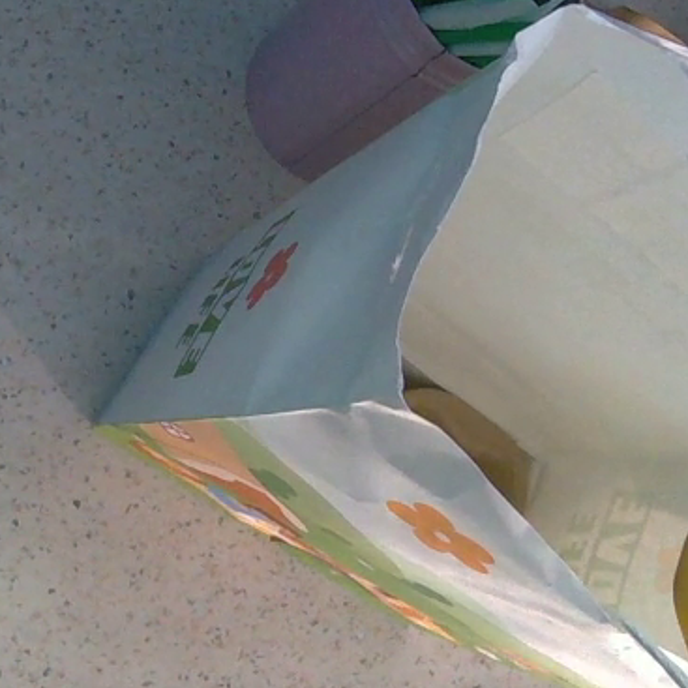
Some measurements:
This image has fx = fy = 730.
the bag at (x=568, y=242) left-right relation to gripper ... right
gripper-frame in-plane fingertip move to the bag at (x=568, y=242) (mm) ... right by 83; down by 25
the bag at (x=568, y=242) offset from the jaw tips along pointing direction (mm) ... 164
